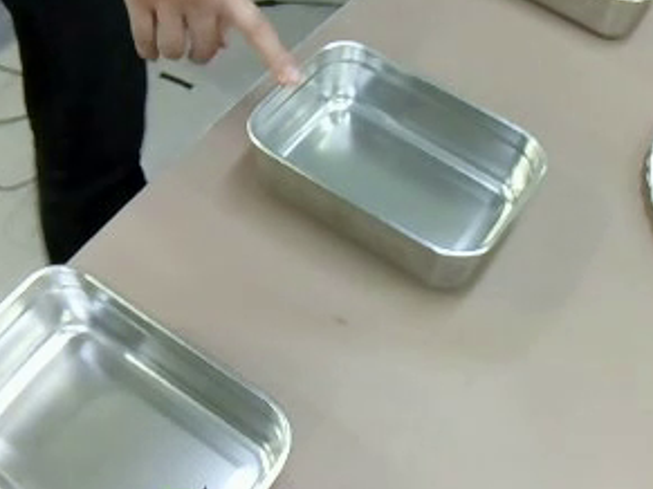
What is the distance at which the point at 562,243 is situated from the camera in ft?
1.868

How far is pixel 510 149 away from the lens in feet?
1.842

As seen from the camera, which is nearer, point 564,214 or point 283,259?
point 283,259

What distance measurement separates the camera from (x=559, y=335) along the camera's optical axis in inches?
20.68

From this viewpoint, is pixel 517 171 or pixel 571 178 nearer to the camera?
pixel 517 171

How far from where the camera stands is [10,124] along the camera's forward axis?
5.809ft

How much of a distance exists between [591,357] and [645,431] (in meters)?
0.062

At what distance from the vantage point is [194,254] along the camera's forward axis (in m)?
0.537

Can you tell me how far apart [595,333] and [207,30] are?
12.90 inches

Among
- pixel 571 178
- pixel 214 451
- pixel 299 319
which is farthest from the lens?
pixel 571 178

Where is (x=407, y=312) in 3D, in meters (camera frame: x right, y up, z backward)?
(0.052, -0.044, -0.526)

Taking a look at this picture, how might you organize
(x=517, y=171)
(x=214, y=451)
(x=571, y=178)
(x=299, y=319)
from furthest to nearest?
(x=571, y=178)
(x=517, y=171)
(x=299, y=319)
(x=214, y=451)

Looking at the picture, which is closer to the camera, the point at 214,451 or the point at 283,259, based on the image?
the point at 214,451

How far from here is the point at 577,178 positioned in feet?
1.988

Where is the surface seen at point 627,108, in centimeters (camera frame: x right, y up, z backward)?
(25.5, 11.8, -65.8)

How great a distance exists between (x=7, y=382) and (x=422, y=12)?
466mm

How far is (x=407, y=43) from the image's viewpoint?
675mm

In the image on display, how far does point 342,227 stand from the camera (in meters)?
0.542

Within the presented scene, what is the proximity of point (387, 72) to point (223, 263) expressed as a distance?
184mm

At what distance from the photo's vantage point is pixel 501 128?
1.832 ft

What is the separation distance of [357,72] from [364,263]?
15.0cm

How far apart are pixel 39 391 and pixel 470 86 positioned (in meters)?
0.407

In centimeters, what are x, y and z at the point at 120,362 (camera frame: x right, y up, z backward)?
(-12.7, -7.1, -48.6)
